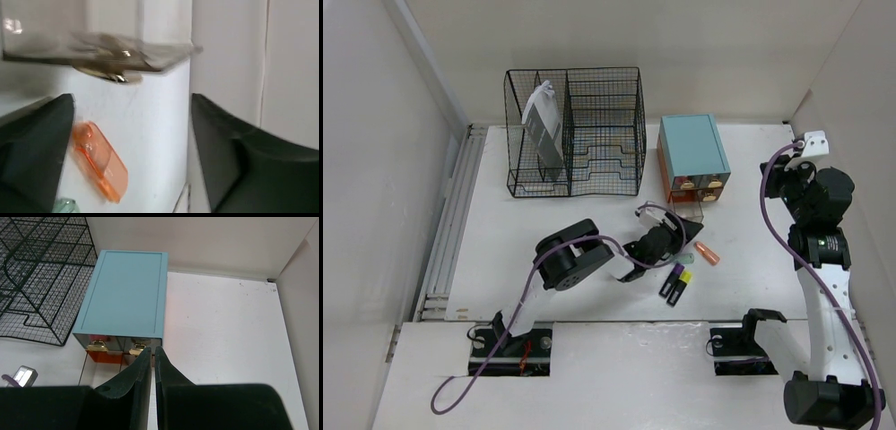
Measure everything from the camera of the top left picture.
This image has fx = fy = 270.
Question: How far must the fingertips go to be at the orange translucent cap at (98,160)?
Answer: Close to 0.056 metres.

